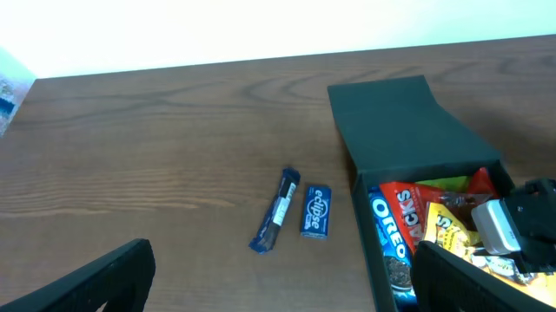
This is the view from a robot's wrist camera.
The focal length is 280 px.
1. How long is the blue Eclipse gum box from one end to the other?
8.0 centimeters
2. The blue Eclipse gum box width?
3.8 centimeters
